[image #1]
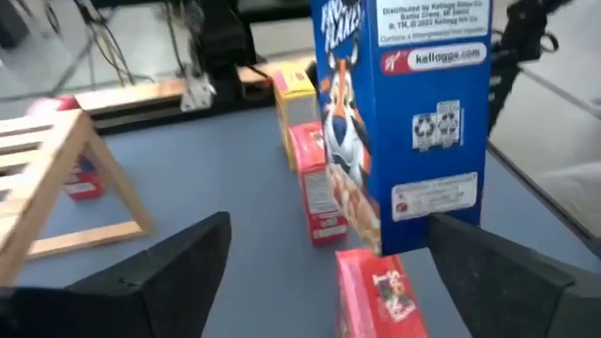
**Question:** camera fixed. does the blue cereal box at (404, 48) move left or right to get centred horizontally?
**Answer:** Left

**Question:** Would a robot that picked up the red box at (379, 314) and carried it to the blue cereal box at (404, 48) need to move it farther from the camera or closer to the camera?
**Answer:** Closer

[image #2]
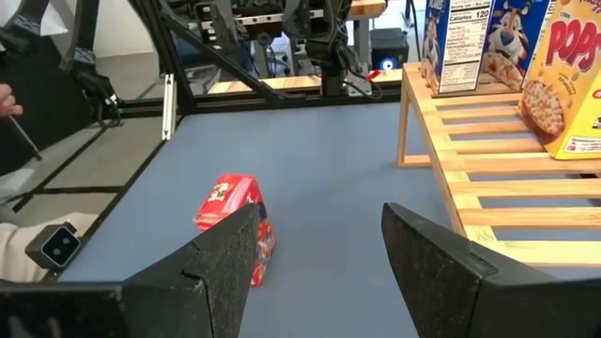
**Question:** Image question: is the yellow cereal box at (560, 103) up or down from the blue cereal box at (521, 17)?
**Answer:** Down

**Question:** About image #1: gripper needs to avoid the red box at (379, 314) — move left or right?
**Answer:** Left

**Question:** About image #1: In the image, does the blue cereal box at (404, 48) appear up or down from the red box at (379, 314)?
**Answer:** Up

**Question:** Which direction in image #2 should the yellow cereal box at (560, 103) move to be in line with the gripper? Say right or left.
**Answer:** Left

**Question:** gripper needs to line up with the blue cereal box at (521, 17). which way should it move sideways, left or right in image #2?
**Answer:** Right

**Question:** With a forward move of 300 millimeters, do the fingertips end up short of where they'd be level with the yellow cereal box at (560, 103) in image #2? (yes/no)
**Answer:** No

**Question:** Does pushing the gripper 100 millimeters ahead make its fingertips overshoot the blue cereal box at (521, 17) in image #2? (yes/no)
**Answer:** No

